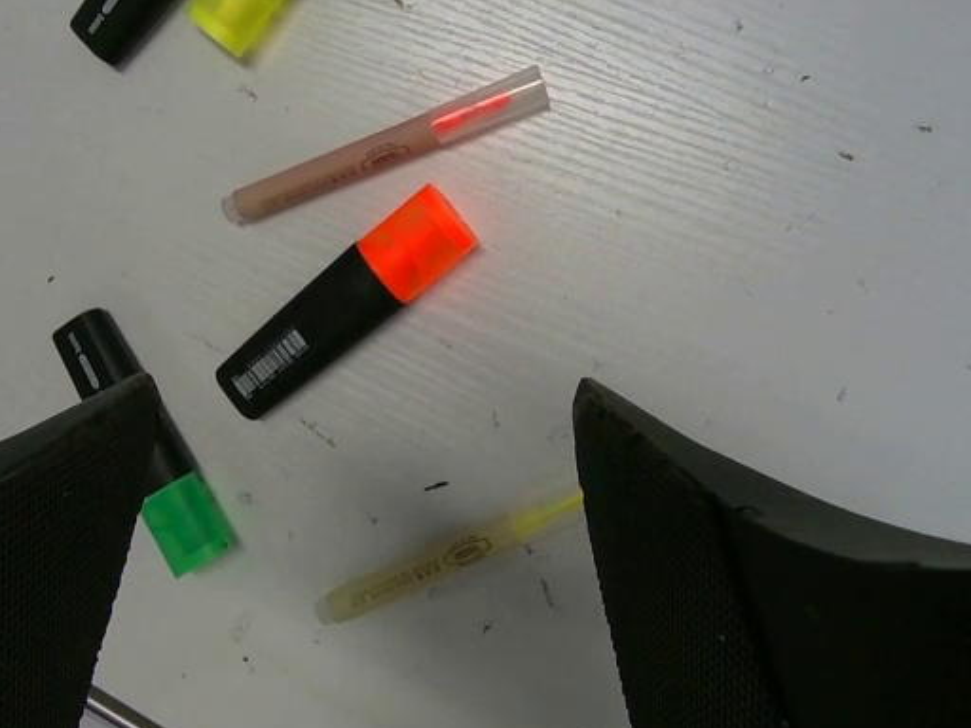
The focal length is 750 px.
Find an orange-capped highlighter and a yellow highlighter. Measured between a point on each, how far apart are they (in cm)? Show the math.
Orange-capped highlighter: pixel (380, 275), depth ~ 24.6 cm
Yellow highlighter: pixel (511, 531), depth ~ 25.7 cm
Gap in the image plane ~ 9.9 cm
Depth gap = 25.7 - 24.6 = 1.1 cm
Total distance = sqrt(gap in the image plane**2 + depth gap**2) = sqrt(9.9**2 + 1.1**2) = 10.0 cm
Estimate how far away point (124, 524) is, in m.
0.131
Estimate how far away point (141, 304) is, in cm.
28.5
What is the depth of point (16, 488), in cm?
9.4
